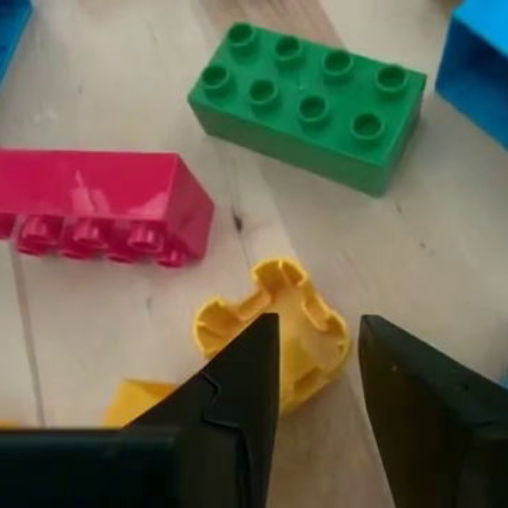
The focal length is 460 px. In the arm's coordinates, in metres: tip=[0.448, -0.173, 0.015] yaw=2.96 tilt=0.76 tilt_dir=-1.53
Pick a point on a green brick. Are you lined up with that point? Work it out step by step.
Green brick: at (306, 105)
Spot straight below the gripper: (324, 340)
Gap right in the image ~ -0.001 m
Gap up in the image ~ 0.067 m
Image right, in the arm's axes = (cos(yaw), sin(yaw)) = (cos(2.96), sin(2.96)) = (-0.984, 0.181)
Image up, in the arm's axes = (-sin(yaw), cos(yaw)) = (-0.181, -0.984)
Move = gap right * image right + gap up * image up = -0.001 * (-0.984, 0.181) + 0.067 * (-0.181, -0.984) = (-0.011, -0.066) m
New position = tip + move = (0.448, -0.173) + (-0.011, -0.066) = (0.437, -0.239) m
Length of the move = sqrt((-0.011)**2 + (-0.066)**2) = 0.067 m
Lined up (within 0.02 m)? 0.067 >= 0.02, so no
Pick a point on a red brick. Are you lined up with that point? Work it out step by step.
Red brick: at (81, 205)
Spot straight below the gripper: (324, 340)
Gap right in the image ~ -0.063 m
Gap up in the image ~ 0.036 m
Image right, in the arm's axes = (cos(yaw), sin(yaw)) = (cos(2.96), sin(2.96)) = (-0.984, 0.181)
Image up, in the arm's axes = (-sin(yaw), cos(yaw)) = (-0.181, -0.984)
Move = gap right * image right + gap up * image up = -0.063 * (-0.984, 0.181) + 0.036 * (-0.181, -0.984) = (0.055, -0.047) m
New position = tip + move = (0.448, -0.173) + (0.055, -0.047) = (0.503, -0.220) m
Length of the move = sqrt(0.055**2 + (-0.047)**2) = 0.072 m
Lined up (within 0.02 m)? 0.072 >= 0.02, so no
